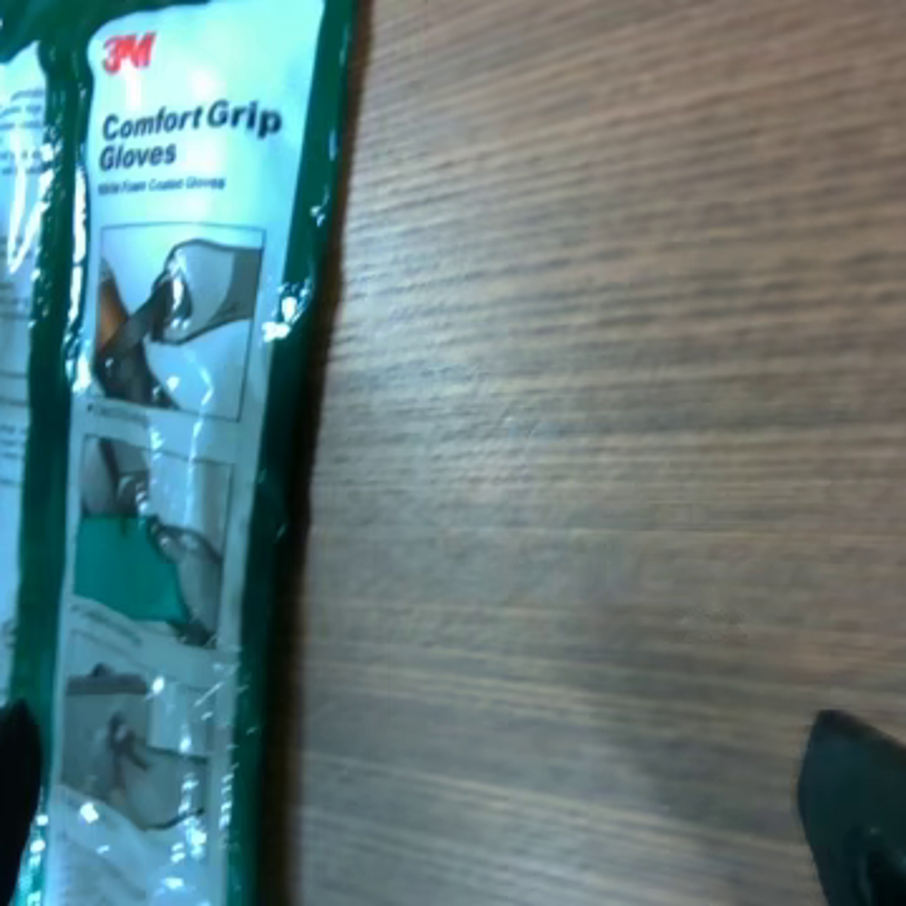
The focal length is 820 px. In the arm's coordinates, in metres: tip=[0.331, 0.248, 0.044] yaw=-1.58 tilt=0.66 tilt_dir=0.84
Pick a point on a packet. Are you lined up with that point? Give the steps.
Packet: pixel (139, 147)
Going straight down, the gripper lands at: (578, 648)
Gap right in the picture ≈ -0.097 m
Gap up in the picture ≈ 0.100 m
Picture right, in the arm's axes = (cos(yaw), sin(yaw)) = (cos(-1.58), sin(-1.58)) = (-0.009, -1.000)
Picture up, in the arm's axes = (-sin(yaw), cos(yaw)) = (1.000, -0.009)
Move = gap right · picture right + gap up · picture up = -0.097 · (-0.009, -1.000) + 0.100 · (1.000, -0.009) = (0.101, 0.096) m
Goal = tip + move = (0.331, 0.248) + (0.101, 0.096) = (0.432, 0.344) m
Distance to move = √(0.101² + 0.096²) = 0.139 m
Lined up (within 0.02 m)? 0.139 ≥ 0.02, so no
